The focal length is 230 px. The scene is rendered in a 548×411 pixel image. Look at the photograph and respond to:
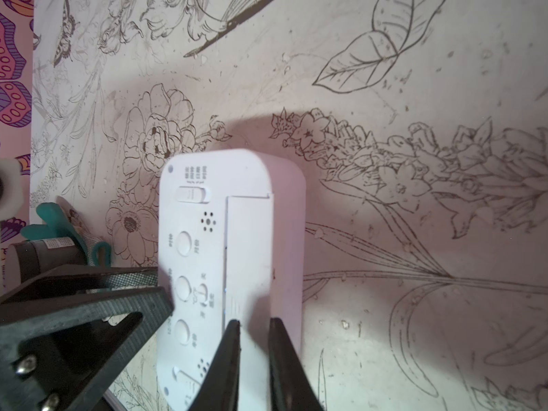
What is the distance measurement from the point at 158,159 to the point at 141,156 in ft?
0.087

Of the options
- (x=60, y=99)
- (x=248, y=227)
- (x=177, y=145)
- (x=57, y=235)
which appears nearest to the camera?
(x=248, y=227)

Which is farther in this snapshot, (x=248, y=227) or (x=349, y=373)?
(x=349, y=373)

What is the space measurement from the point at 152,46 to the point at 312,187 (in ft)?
0.646

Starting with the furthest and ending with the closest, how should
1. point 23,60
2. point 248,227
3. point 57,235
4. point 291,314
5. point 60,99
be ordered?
point 23,60
point 60,99
point 57,235
point 291,314
point 248,227

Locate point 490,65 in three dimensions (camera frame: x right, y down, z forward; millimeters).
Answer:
(88, -53, 101)

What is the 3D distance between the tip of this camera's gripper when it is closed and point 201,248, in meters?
0.043

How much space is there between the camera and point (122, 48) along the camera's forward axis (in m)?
0.225

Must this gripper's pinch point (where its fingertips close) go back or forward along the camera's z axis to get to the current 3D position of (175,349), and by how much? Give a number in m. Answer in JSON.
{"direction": "forward", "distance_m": 0.027}

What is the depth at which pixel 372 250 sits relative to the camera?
0.123 meters

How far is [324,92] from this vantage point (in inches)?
5.19

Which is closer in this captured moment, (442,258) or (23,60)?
(442,258)

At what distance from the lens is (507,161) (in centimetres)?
10.0

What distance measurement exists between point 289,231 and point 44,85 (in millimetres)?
474

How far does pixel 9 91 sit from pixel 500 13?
0.673m

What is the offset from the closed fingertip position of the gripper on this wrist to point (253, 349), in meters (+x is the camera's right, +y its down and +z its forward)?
(-0.001, 0.008, 0.003)

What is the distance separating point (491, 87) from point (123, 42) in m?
0.296

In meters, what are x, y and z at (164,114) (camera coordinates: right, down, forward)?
(-0.097, -0.075, 0.196)

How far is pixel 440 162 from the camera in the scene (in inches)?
4.31

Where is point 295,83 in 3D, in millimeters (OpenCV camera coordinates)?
(12, -69, 140)

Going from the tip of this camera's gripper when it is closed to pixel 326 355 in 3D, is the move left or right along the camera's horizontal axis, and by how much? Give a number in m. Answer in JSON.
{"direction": "right", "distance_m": 0.037}

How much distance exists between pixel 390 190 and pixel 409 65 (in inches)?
2.16

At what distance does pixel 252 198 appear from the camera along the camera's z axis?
0.318ft

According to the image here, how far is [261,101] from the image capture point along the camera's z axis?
0.494 feet

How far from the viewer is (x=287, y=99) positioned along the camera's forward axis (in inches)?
5.59

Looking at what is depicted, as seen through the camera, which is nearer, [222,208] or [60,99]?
[222,208]

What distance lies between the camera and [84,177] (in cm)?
27.2
